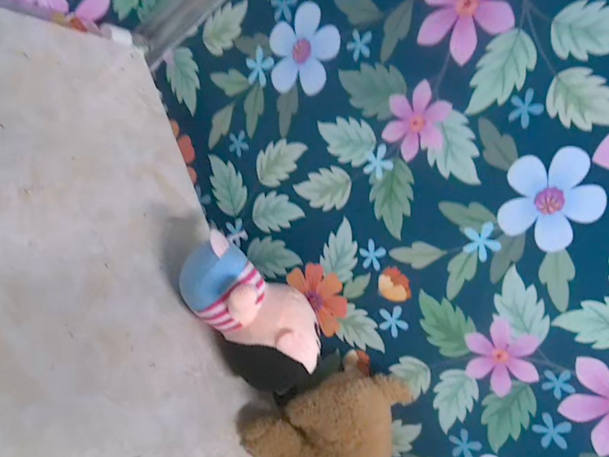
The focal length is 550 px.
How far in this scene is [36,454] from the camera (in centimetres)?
36.9

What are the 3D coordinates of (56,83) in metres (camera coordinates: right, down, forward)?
(-0.254, -0.133, 0.563)

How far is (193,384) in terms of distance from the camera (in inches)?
21.15

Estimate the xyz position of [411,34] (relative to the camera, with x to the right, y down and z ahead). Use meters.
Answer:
(0.104, -0.176, 0.608)

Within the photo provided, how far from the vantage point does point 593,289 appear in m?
0.547

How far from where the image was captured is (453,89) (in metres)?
0.594

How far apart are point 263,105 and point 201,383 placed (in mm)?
326

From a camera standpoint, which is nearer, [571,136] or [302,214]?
[571,136]

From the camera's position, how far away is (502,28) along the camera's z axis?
22.47 inches

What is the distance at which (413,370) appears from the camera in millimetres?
634

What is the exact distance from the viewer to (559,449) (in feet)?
1.861

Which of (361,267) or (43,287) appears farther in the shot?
(361,267)

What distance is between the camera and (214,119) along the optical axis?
0.729 m

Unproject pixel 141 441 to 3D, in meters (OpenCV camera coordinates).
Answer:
(-0.147, 0.178, 0.453)

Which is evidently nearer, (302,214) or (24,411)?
(24,411)

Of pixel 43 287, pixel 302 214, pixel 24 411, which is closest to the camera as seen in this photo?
pixel 24 411

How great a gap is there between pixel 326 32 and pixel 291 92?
0.069 metres

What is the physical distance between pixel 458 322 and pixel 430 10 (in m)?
0.298

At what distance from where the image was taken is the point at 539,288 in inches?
22.37

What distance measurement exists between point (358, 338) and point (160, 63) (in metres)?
0.421

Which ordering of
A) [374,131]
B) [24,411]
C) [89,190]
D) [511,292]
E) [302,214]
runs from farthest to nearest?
[302,214], [374,131], [511,292], [89,190], [24,411]

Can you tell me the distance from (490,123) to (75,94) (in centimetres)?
42.1

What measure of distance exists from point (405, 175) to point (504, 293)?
15.7 cm
